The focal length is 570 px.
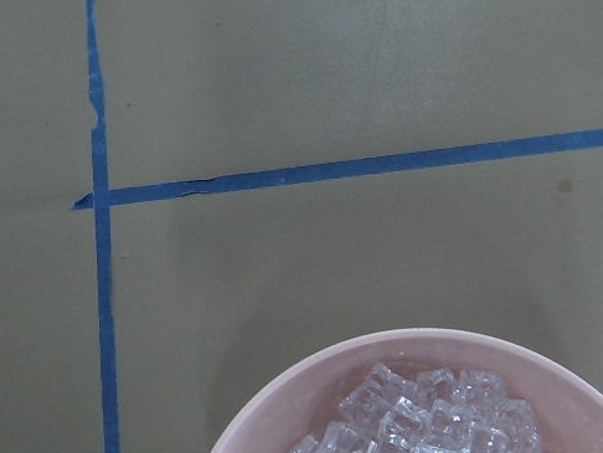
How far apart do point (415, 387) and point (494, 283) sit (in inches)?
3.25

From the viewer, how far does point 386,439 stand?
277mm

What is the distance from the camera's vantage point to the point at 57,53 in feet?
1.253

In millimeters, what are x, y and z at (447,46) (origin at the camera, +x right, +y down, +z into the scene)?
(87, -108, 345)

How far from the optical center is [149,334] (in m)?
0.347

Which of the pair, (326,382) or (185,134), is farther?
(185,134)

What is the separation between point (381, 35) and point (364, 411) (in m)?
0.220

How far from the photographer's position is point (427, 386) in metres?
0.279

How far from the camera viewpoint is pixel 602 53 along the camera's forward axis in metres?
0.331

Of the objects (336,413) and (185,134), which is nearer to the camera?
(336,413)

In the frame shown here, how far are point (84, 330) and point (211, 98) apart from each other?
0.162 metres

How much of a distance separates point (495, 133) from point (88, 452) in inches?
12.06

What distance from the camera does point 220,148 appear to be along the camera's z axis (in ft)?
1.171

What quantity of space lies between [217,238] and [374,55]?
0.146 meters

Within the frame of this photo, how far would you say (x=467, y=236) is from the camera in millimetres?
328

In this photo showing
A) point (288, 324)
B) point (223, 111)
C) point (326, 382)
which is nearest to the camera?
point (326, 382)

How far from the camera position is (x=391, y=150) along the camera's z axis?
34.1 cm

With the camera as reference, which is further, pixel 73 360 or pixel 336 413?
pixel 73 360

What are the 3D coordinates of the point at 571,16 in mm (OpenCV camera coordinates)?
(159, -123, 337)

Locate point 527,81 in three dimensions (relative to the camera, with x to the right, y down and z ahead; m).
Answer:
(0.133, -0.085, 0.335)

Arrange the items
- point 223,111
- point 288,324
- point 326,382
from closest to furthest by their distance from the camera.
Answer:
1. point 326,382
2. point 288,324
3. point 223,111

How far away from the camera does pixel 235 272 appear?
345 millimetres

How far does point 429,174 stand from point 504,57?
0.082 meters
